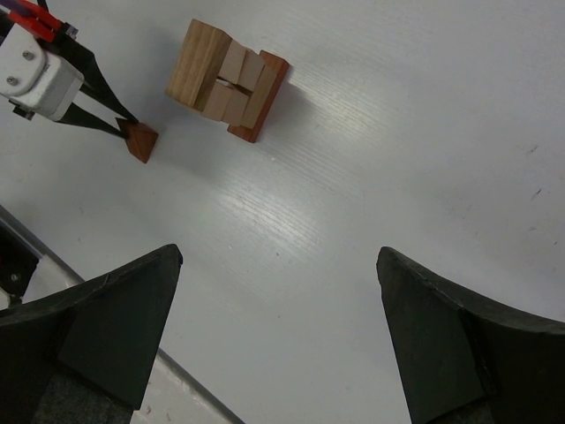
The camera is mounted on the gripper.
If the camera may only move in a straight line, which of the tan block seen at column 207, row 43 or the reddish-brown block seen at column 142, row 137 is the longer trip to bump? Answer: the reddish-brown block
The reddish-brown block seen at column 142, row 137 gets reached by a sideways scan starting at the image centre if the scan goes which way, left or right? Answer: left
